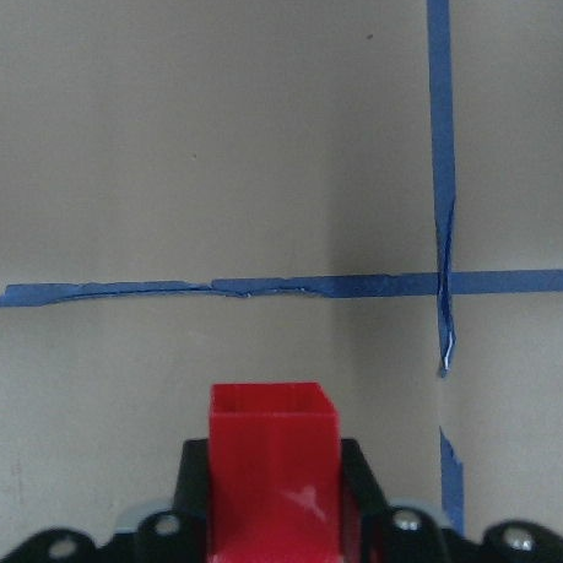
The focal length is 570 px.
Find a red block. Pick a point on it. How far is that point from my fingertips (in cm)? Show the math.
Where the fingertips would meet: at (270, 474), depth ≈ 16.0 cm
Red block: at (272, 431), depth ≈ 13.5 cm
Forward = object depth − fingertip depth = 13.5 − 16.0 = -2.5 cm
Right of the fingertips ≈ -0.1 cm
Down from the fingertips ≈ -1.9 cm
Straight-line distance = √(forward² + right² + down²) = √((-2.5)² + (-0.1)² + (-1.9)²) = 3.1 cm
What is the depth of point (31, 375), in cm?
25.0
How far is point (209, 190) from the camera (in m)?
0.251
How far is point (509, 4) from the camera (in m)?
0.253
